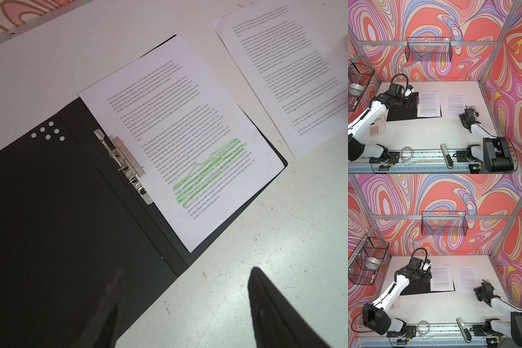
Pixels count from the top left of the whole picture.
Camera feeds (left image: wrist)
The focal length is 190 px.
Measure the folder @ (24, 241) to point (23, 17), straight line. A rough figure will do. roughly 365 millimetres
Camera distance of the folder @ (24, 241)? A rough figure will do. roughly 284 millimetres
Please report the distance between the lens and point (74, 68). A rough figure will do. roughly 340 millimetres
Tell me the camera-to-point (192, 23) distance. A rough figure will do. roughly 374 millimetres
